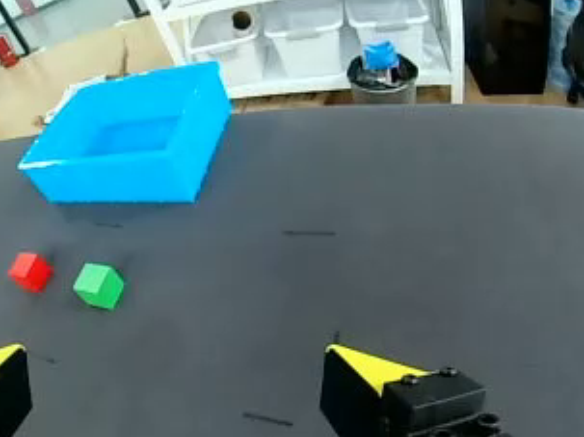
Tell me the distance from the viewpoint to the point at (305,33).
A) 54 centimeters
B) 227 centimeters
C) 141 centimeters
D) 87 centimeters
C
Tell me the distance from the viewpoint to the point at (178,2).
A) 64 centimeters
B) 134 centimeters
B
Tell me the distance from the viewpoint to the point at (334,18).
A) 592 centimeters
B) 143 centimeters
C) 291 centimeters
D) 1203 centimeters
B
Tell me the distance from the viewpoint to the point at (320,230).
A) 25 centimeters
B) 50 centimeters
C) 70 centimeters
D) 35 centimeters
D
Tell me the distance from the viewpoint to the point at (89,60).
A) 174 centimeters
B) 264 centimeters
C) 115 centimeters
B
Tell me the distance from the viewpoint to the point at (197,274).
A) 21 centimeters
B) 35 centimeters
B
